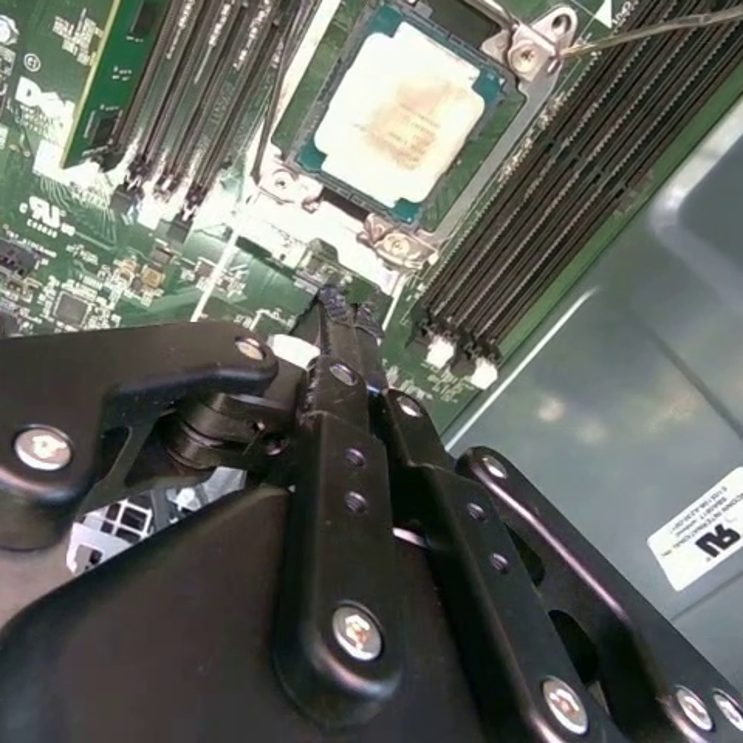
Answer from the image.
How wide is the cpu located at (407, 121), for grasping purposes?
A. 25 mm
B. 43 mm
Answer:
B.
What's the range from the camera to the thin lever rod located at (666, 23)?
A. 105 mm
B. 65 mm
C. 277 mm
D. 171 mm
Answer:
D.
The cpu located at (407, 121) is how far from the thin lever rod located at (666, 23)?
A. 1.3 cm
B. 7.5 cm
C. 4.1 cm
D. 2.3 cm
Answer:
B.
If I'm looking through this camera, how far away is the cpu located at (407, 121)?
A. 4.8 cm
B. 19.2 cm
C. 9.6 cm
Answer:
B.
